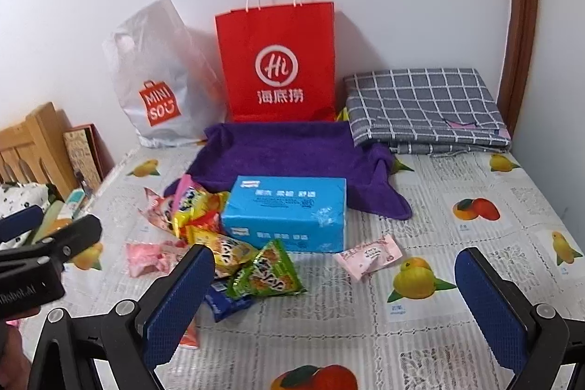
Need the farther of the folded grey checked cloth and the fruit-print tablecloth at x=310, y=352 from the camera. The folded grey checked cloth.
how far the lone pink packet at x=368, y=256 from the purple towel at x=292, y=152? 28.1 centimeters.
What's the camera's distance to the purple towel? 54.7 centimeters.
